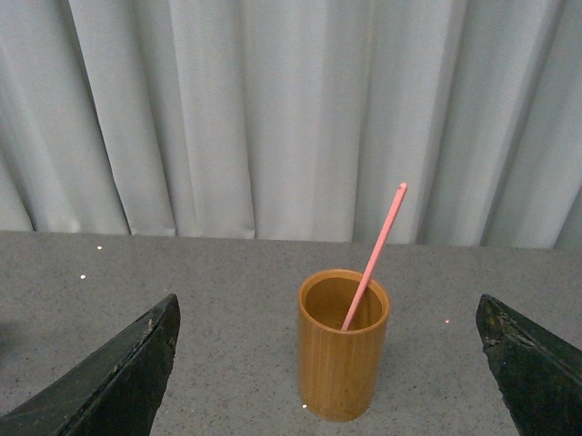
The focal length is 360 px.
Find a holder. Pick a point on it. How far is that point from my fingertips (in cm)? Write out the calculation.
Where the fingertips would meet: at (319, 303), depth ≈ 10.0 cm
Holder: at (345, 364), depth ≈ 31.1 cm
Ahead = object depth − fingertip depth = 31.1 − 10.0 = 21.1 cm
Right of the fingertips ≈ 3.9 cm
Down from the fingertips ≈ 10.0 cm
Total distance = √(ahead² + right² + down²) = √(21.1² + 3.9² + 10.0²) = 23.7 cm
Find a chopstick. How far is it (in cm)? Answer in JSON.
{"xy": [373, 257], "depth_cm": 33.1}
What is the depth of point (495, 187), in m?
0.578
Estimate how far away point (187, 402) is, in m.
0.374
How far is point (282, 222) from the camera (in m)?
0.635
